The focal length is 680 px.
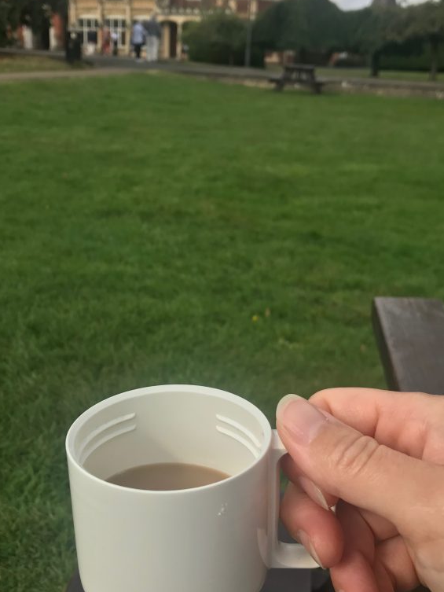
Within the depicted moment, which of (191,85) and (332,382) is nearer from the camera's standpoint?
(332,382)

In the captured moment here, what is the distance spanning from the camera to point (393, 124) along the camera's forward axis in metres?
13.2

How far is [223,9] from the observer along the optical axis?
3749 centimetres

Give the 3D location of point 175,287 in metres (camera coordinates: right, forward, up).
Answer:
(-0.29, 4.18, 0.05)

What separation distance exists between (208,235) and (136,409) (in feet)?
13.8

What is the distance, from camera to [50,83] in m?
14.1

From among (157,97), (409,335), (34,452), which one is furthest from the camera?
(157,97)

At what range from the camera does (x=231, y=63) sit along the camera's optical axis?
116 feet

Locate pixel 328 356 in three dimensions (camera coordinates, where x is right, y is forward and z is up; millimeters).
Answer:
(547, 3547, -313)

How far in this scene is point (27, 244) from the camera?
4.69 m

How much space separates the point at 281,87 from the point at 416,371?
62.8ft

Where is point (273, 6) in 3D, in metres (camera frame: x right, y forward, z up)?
(2.64, 35.37, 15.01)

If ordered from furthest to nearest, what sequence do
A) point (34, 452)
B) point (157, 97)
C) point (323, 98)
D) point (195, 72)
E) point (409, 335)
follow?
1. point (195, 72)
2. point (323, 98)
3. point (157, 97)
4. point (34, 452)
5. point (409, 335)

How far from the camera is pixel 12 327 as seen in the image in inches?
138

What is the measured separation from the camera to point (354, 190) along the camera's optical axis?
708 centimetres

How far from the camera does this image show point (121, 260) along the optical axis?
4.55m

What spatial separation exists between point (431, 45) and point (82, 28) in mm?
32328

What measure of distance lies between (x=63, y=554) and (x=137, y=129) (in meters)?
8.53

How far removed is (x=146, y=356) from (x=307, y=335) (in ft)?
3.05

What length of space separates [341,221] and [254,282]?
1844mm

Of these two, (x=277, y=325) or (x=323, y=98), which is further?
(x=323, y=98)

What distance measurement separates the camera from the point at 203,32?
35.2 metres

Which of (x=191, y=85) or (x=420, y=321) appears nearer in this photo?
(x=420, y=321)
